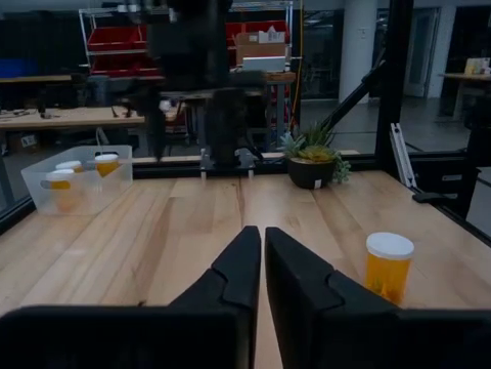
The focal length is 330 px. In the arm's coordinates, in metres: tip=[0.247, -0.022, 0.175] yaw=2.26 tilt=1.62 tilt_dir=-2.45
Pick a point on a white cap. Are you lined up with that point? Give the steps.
White cap: at (390, 246)
Where the gripper would land if lowered straight down: below the image
Offset right in the image ~ 0.143 m
Offset up in the image ~ 0.205 m
Image right, in the arm's axes = (cos(yaw), sin(yaw)) = (cos(2.26), sin(2.26)) = (-0.636, 0.772)
Image up, in the arm's axes = (-sin(yaw), cos(yaw)) = (-0.772, -0.636)
Move = offset right * image right + offset up * image up = 0.143 * (-0.636, 0.772) + 0.205 * (-0.772, -0.636) = (-0.249, -0.020) m
New position = tip + move = (0.247, -0.022) + (-0.249, -0.020) = (-0.002, -0.042) m
Distance to move = sqrt((-0.249)**2 + (-0.020)**2) = 0.250 m
Lined up (within 0.02 m)? 0.250 >= 0.02, so no
